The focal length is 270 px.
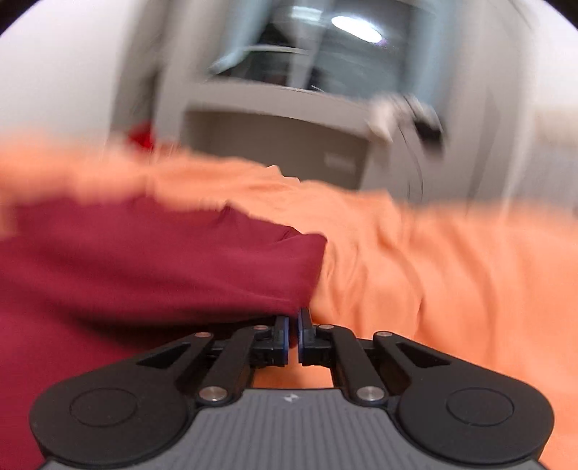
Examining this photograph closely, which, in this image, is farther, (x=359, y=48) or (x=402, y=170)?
(x=359, y=48)

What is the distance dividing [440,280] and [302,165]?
2082mm

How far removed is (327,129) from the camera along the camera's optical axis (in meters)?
2.026

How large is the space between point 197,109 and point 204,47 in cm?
53.4

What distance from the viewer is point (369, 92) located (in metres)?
2.066

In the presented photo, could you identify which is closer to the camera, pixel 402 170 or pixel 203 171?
pixel 203 171

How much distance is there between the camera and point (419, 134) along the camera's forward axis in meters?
1.435

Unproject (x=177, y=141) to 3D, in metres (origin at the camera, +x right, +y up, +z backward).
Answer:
(-0.864, 0.851, -1.764)

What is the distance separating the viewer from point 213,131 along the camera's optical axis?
7.184 ft

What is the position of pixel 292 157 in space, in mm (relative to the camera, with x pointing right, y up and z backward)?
(-1, 818, -2180)

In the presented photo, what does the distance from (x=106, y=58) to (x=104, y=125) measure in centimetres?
54.5

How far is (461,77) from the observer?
1.210m

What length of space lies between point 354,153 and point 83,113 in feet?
7.077

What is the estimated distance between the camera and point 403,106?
4.754 ft

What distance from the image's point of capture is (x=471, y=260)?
0.278 metres

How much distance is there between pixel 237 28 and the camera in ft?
5.318

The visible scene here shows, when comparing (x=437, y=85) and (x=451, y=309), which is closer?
(x=451, y=309)
